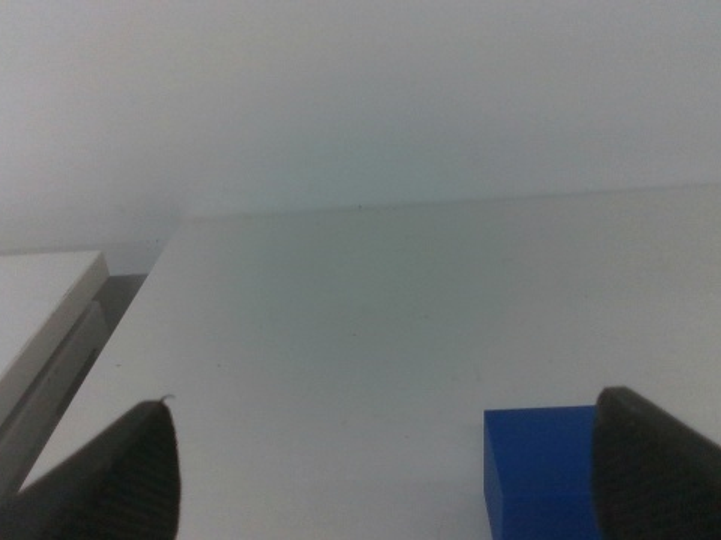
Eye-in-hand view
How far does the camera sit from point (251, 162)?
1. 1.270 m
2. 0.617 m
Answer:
2
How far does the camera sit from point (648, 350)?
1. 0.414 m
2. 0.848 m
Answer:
1
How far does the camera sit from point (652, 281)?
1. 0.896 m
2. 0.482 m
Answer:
2
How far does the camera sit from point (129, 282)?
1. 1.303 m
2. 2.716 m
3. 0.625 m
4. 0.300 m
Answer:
3
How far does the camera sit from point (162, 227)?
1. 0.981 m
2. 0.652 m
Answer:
2
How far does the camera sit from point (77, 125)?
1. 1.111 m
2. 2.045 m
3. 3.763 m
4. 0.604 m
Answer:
4
